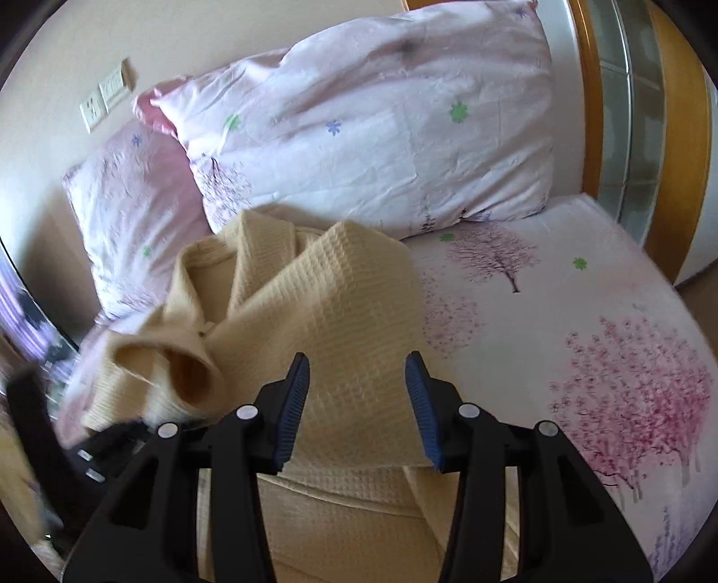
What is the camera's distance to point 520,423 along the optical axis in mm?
170

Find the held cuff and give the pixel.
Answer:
[179,372]

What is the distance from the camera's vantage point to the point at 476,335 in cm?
24.2

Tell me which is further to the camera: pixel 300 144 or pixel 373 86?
pixel 300 144

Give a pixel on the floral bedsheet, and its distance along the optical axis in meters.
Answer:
(583,340), 0.197 meters

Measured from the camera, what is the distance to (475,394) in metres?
0.201

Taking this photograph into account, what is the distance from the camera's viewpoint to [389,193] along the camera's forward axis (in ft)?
0.980

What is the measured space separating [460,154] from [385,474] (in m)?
0.310

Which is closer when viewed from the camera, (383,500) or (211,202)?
(383,500)

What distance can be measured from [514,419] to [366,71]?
1.092ft

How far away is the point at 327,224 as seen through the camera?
13.07 inches

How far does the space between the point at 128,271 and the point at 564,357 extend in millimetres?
659

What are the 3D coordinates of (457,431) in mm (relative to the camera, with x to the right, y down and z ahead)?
(30, 42, 72)

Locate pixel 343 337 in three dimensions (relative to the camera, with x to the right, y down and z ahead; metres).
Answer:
(-0.009, 0.025, 0.155)

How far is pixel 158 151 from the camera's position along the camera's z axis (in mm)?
319

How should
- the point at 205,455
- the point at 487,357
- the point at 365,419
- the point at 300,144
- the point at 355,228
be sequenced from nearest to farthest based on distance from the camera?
the point at 205,455, the point at 365,419, the point at 355,228, the point at 487,357, the point at 300,144

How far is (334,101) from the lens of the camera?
22.7 centimetres

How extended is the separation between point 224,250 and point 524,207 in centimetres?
43.9

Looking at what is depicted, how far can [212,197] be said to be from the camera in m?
0.349
